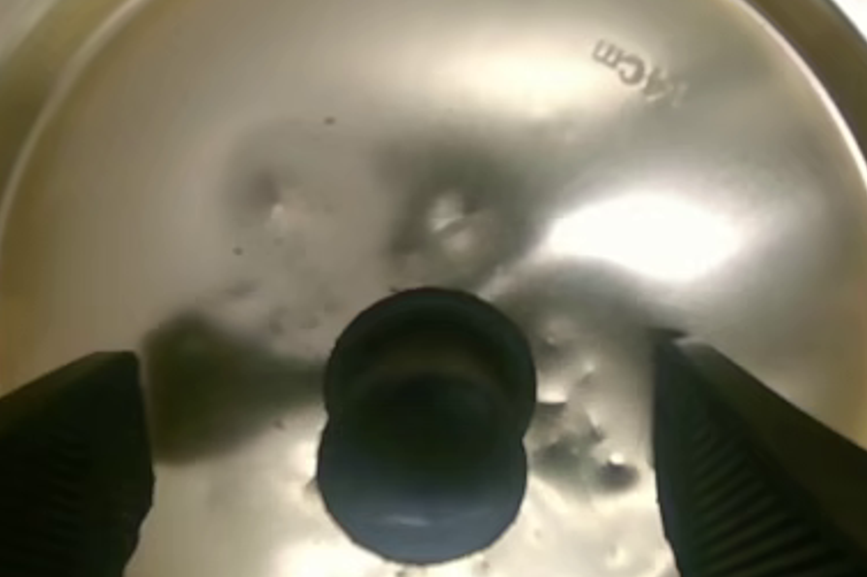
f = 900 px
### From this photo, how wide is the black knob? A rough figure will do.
2 centimetres

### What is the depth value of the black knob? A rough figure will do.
10 centimetres

